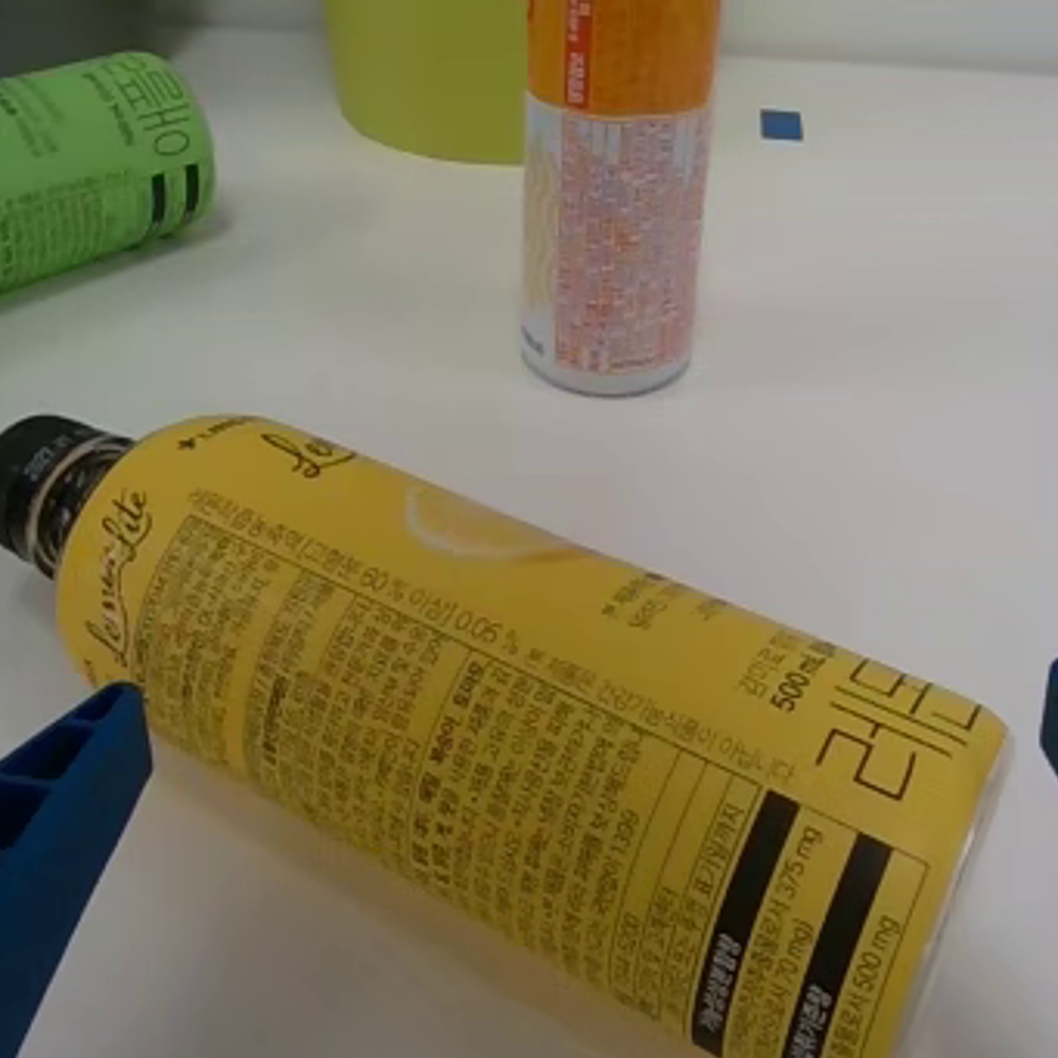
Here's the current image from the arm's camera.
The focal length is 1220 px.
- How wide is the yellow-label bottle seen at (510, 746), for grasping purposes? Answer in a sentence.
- Side to side, the width of the yellow-label bottle seen at (510, 746) is about 5.9 centimetres.
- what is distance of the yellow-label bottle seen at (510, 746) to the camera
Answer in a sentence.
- Along the camera's viewing axis, the yellow-label bottle seen at (510, 746) is 18.0 centimetres out.
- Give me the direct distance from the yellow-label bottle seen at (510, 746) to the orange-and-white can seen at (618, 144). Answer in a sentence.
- The actual distance between the yellow-label bottle seen at (510, 746) and the orange-and-white can is close to 17.8 centimetres.
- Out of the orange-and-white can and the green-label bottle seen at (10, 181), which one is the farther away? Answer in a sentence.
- Out of the orange-and-white can and the green-label bottle seen at (10, 181), the one further from the camera is the green-label bottle.
